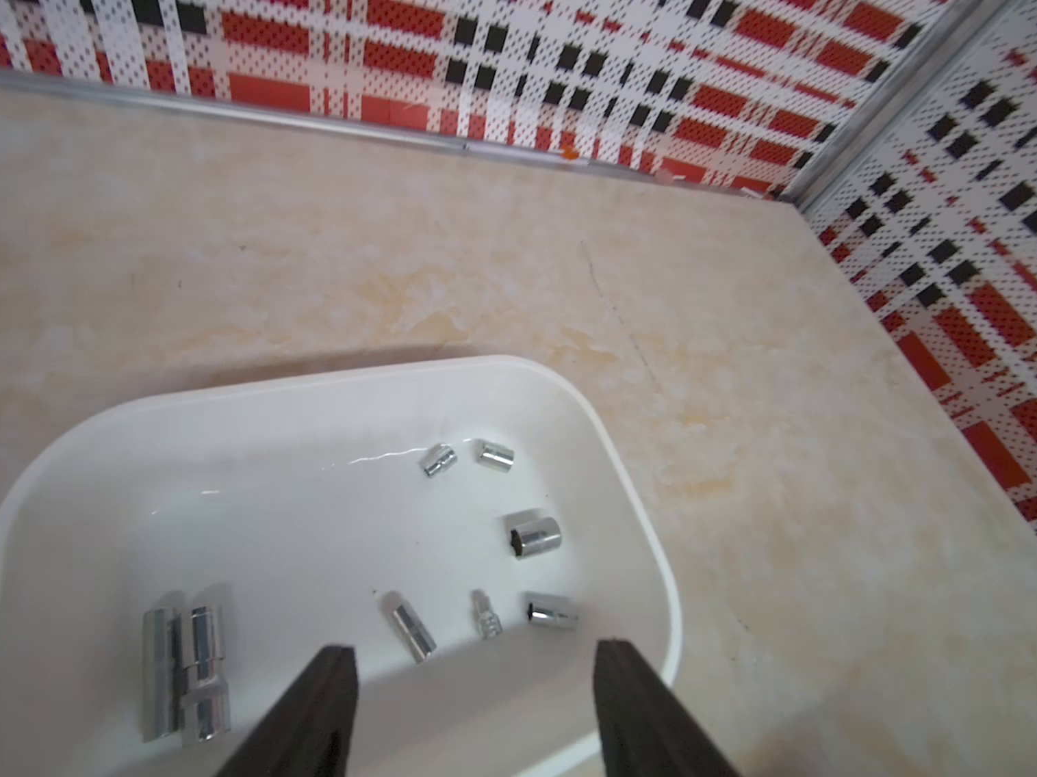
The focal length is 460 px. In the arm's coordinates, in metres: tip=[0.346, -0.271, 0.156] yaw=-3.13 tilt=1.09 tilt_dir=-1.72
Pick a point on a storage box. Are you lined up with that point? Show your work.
Storage box: pixel (378, 372)
Spot straight below the gripper: (383, 704)
Offset right in the picture ≈ -0.025 m
Offset up in the picture ≈ 0.123 m
Picture right, in the arm's axes = (cos(yaw), sin(yaw)) = (cos(-3.13), sin(-3.13)) = (-1.000, -0.012)
Picture up, in the arm's axes = (-sin(yaw), cos(yaw)) = (0.012, -1.000)
Move = offset right · picture right + offset up · picture up = -0.025 · (-1.000, -0.012) + 0.123 · (0.012, -1.000) = (0.026, -0.123) m
New position = tip + move = (0.346, -0.271) + (0.026, -0.123) = (0.372, -0.394) m
Length of the move = √(0.026² + (-0.123)²) = 0.126 m
Lined up (within 0.02 m)? 0.126 ≥ 0.02, so no
